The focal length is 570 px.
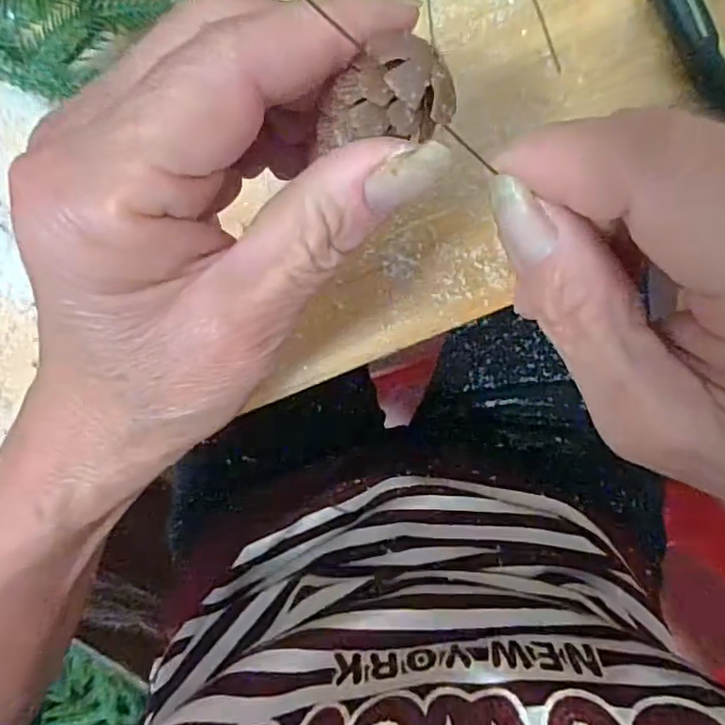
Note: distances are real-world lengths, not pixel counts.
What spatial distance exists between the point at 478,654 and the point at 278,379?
13.5 centimetres

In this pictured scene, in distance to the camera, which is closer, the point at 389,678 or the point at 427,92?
the point at 427,92

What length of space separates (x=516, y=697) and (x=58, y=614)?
162 mm

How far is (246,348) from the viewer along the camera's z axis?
121mm

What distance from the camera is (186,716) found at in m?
0.21

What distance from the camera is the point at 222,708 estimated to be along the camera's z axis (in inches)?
8.58

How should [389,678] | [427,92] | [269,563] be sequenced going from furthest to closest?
[269,563]
[389,678]
[427,92]

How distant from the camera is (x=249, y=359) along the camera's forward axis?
124 mm

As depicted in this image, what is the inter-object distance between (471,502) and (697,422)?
23.0 cm

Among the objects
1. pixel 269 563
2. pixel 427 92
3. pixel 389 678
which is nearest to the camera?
pixel 427 92

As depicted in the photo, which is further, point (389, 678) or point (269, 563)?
point (269, 563)

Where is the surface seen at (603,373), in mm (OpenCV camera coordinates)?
(52, 1, 122)

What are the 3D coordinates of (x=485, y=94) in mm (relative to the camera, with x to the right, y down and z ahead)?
(52, -113, 226)

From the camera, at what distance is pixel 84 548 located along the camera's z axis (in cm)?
18.3

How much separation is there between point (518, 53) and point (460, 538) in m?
0.24

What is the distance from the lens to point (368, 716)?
0.21 m

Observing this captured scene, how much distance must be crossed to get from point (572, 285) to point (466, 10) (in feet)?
0.55

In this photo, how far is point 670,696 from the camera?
0.22 m

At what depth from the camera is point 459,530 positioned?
12.77 inches

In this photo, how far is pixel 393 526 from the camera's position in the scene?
322 millimetres

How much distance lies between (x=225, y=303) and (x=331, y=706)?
0.17m

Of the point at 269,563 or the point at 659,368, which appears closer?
the point at 659,368

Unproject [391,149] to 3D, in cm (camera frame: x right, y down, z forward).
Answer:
(0.6, -4.3, 10.9)
